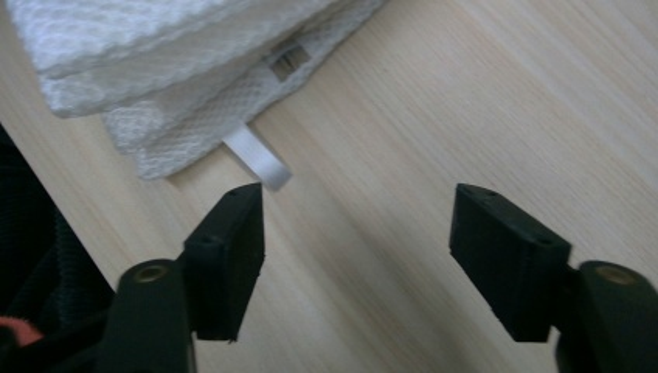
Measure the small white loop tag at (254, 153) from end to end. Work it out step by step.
Real size ~ 3.2 cm
Opposite edges: (232, 130), (283, 183)
Size in pixels = sqrt((283 - 232)**2 + (183 - 130)**2) = 74 px
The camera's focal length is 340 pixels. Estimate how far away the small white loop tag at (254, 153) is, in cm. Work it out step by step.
Depth = focal length * real size / size in pixels = 340 * 3.2 / 74 = 14.7 cm
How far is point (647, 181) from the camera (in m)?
0.126
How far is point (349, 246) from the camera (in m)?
0.137
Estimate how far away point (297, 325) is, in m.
0.136
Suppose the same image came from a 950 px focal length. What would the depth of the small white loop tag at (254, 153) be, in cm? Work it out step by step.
Depth = focal length * real size / size in pixels = 950 * 3.2 / 74 = 41.1 cm
